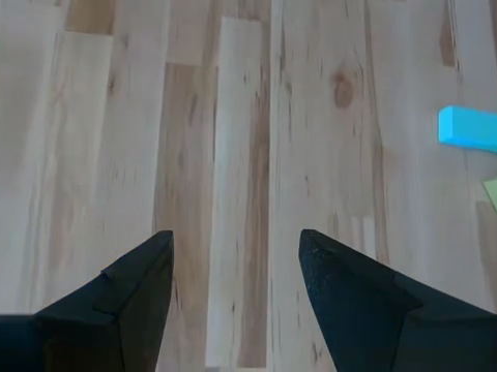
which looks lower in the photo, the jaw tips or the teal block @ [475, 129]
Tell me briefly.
In the photo, the jaw tips appear lower than the teal block @ [475, 129].

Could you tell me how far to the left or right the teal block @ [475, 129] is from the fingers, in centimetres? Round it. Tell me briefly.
Maybe 22 centimeters to the right.

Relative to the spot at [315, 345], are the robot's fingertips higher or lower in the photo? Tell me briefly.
In the photo, the robot's fingertips appear higher than the spot at [315, 345].

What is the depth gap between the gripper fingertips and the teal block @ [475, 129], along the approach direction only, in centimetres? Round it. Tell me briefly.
The teal block @ [475, 129]: 19 centimeters.

